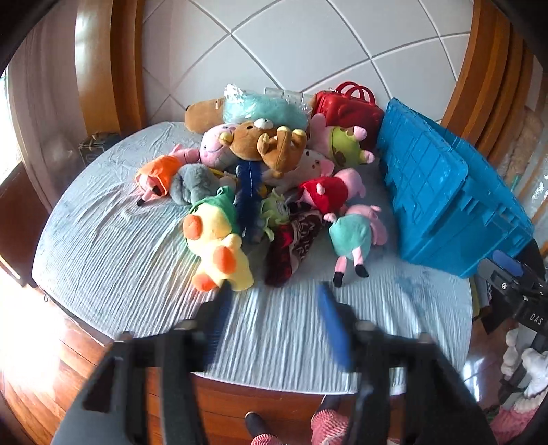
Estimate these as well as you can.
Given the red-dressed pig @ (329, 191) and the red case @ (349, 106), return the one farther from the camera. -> the red case
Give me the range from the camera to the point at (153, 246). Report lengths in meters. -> 0.411 meters
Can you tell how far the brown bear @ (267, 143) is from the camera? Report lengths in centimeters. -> 41.7 centimeters
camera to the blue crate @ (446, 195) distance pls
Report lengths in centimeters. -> 28.6 centimeters
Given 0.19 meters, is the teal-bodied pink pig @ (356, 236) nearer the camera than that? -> no
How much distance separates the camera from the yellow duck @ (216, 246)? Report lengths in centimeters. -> 32.9 centimeters
